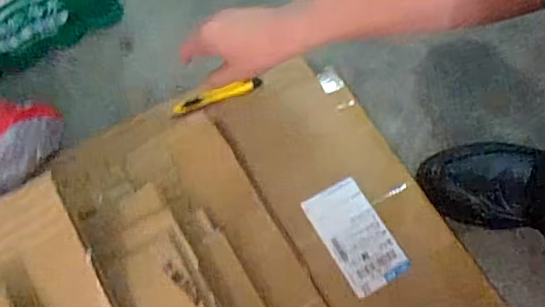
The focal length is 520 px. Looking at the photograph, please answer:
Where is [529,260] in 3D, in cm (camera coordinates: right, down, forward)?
(31.5, 13.2, 64.2)

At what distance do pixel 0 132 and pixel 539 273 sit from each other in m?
0.658

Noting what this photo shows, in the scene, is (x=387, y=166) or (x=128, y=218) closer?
(x=128, y=218)

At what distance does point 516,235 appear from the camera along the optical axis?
64.9cm

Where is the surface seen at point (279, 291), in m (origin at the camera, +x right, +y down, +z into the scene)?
(0.007, 0.148, 0.562)

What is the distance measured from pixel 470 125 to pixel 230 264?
39.5 cm

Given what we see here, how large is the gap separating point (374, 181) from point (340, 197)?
0.322ft

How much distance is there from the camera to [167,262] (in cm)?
49.7

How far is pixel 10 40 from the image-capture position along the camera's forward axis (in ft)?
2.309

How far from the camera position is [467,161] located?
25.54 inches

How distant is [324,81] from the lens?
0.732 m

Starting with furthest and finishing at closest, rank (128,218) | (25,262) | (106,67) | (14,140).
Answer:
1. (106,67)
2. (14,140)
3. (128,218)
4. (25,262)

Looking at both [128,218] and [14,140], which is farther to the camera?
[14,140]

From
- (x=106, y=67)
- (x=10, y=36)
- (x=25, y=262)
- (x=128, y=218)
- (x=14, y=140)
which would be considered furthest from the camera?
(x=106, y=67)

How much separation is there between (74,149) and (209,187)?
0.710 feet

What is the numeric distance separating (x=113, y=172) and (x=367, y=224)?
1.014 ft

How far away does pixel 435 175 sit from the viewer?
2.129 ft

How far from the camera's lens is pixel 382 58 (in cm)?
74.8

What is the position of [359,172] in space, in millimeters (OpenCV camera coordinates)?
(120, 26, 719)

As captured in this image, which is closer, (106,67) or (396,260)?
(396,260)

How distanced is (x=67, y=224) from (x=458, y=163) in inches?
17.96

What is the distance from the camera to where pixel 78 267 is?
0.462 m

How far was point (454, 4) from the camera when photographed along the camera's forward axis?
482 mm
